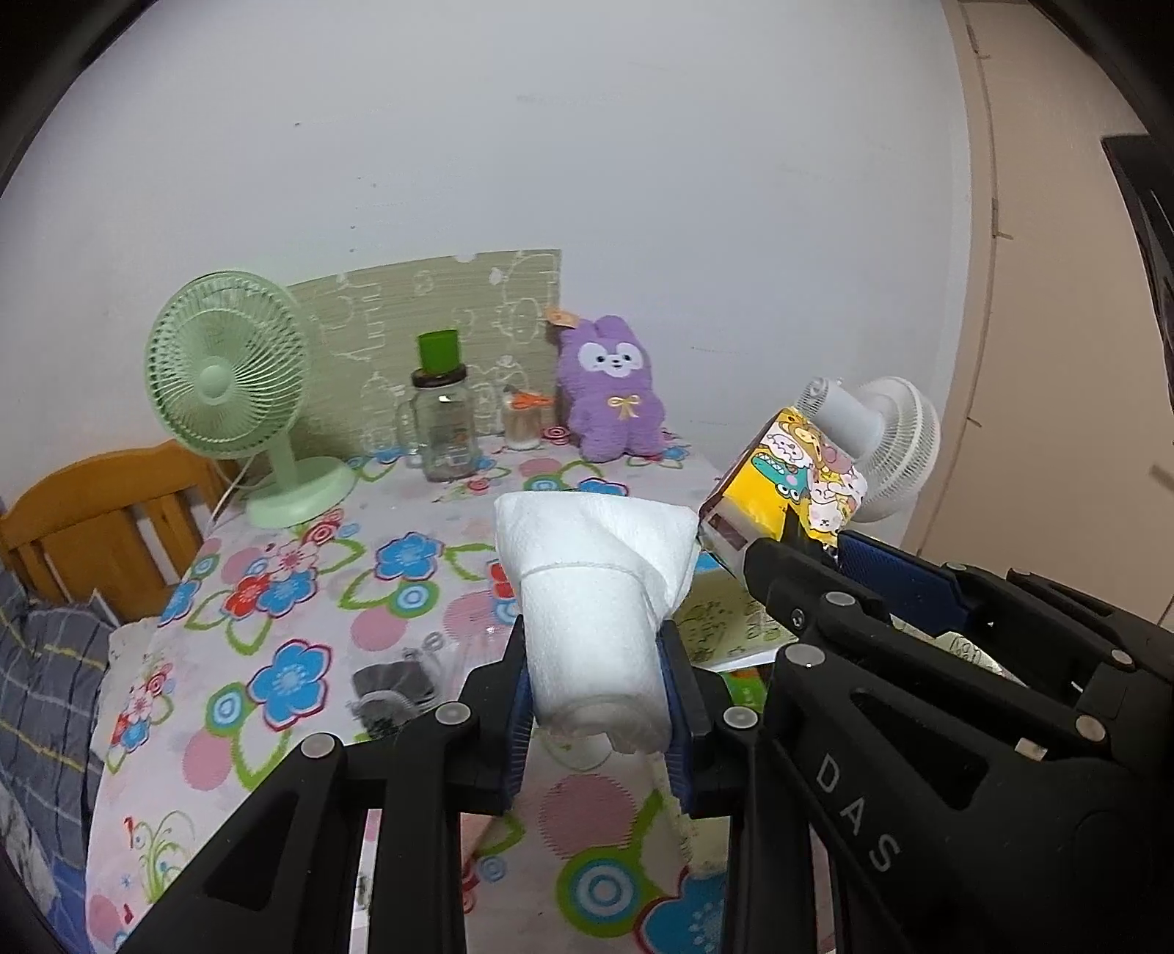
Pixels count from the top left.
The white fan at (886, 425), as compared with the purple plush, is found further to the right in the image.
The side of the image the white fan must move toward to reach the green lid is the left.
